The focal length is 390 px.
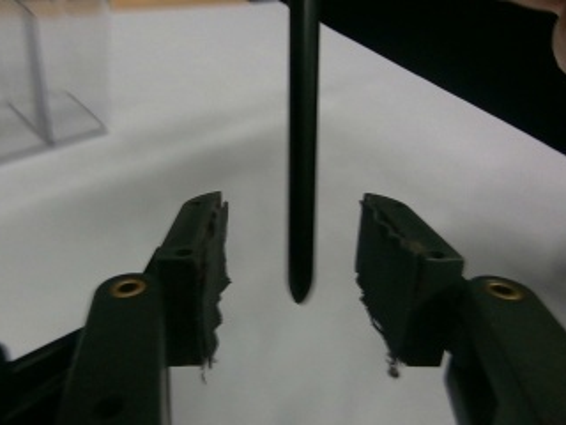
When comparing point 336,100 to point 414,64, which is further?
point 414,64

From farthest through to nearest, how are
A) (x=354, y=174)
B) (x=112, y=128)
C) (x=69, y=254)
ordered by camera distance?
(x=354, y=174) > (x=112, y=128) > (x=69, y=254)

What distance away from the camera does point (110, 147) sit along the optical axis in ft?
0.817

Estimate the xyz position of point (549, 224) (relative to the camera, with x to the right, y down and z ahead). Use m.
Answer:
(0.225, 0.010, 0.339)

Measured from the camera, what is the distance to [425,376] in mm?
196

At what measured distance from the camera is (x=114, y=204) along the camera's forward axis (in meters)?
0.215

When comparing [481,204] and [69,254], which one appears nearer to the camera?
[69,254]

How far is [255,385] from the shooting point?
6.57 inches

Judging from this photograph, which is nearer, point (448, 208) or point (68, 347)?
point (68, 347)

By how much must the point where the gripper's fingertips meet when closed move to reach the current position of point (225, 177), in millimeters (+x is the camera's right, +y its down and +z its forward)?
(-41, -31, 146)

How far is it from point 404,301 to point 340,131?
0.949ft

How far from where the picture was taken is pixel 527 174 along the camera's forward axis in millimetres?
396

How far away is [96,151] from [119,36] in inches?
7.37

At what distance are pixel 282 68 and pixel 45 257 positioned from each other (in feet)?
1.042

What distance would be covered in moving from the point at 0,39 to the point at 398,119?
342 millimetres

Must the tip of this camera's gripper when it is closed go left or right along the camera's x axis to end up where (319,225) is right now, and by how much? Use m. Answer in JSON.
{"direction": "right", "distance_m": 0.022}

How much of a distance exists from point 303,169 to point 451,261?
3.6cm

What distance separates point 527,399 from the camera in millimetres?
50

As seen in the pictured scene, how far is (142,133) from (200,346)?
0.226 m

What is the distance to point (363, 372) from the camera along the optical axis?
0.614ft

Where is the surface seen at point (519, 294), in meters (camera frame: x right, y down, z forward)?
(0.042, 0.015, 0.071)

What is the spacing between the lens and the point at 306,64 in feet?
0.283

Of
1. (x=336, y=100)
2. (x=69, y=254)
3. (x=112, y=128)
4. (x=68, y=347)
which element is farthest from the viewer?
(x=336, y=100)

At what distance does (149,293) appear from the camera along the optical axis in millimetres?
67

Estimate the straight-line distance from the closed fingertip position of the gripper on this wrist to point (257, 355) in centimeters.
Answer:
8.7

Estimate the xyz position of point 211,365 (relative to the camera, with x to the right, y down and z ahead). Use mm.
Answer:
(-32, 67, 166)

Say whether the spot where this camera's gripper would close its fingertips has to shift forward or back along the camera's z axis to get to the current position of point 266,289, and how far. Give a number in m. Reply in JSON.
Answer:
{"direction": "forward", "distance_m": 0.091}
